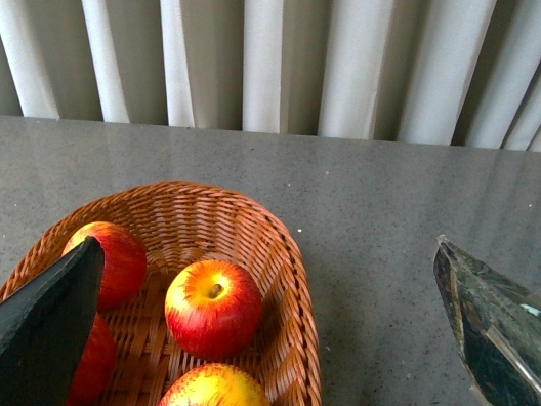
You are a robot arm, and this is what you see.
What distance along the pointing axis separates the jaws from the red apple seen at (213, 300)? 0.125 meters
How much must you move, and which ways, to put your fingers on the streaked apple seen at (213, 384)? left by 0.017 meters, down by 0.151 meters, forward by 0.059 meters
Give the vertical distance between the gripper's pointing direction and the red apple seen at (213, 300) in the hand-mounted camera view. down by 0.158 meters
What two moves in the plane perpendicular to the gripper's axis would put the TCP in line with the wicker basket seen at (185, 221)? left by 0.053 meters, down by 0.199 meters
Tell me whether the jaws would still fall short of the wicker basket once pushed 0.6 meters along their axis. nope
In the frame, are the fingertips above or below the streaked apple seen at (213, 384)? above
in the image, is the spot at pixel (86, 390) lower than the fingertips yep
